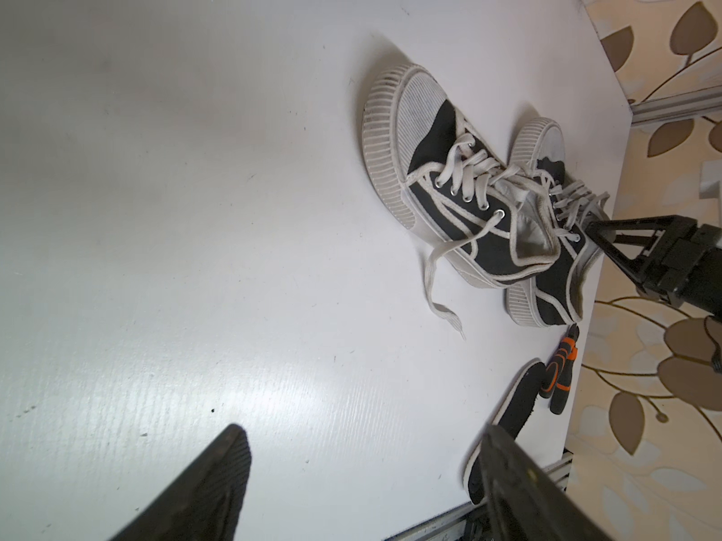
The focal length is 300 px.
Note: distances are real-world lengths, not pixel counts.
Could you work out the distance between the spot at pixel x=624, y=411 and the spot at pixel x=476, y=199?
Around 658 millimeters.
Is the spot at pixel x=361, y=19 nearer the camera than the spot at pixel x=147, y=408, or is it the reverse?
It's the spot at pixel x=147, y=408.
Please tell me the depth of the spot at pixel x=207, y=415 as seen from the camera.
201 millimeters or so.
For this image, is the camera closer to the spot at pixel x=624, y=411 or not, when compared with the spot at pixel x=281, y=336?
nope
